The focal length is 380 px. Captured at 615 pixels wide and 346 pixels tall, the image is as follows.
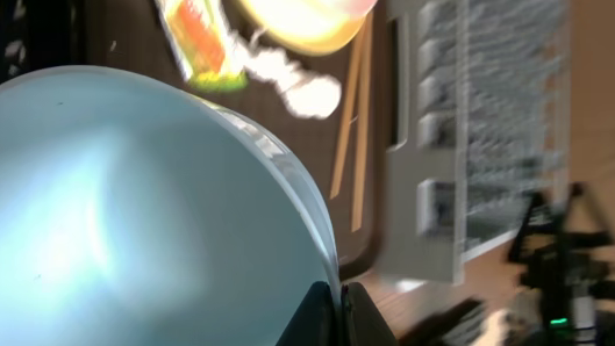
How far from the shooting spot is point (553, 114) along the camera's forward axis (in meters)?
0.78

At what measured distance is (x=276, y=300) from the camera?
129 mm

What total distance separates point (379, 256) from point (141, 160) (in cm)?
34.2

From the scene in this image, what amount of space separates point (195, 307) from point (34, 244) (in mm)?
55

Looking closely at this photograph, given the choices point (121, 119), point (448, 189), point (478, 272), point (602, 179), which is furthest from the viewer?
point (602, 179)

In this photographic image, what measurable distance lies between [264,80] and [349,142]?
4.75 inches

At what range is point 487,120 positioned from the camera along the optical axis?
1.995ft

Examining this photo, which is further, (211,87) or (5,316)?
(211,87)

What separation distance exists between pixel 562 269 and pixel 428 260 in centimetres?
12.4

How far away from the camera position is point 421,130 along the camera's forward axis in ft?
1.32

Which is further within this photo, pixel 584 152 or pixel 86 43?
pixel 584 152

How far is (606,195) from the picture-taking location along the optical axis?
2.752 ft

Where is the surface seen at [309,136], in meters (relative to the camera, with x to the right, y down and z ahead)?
(0.003, -0.035, 0.358)

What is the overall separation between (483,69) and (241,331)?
0.58m

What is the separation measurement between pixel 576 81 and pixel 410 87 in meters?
0.71

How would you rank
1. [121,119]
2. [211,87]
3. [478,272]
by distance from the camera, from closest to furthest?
[121,119] < [211,87] < [478,272]

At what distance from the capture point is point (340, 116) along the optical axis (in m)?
0.39

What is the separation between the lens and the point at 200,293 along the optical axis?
0.455ft

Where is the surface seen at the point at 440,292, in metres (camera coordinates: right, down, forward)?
(0.200, 0.180, 0.559)

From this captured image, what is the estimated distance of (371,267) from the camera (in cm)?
41.0

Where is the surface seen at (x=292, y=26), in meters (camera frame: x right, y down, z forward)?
(-0.013, -0.128, 0.328)

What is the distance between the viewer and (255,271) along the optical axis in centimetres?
13.1
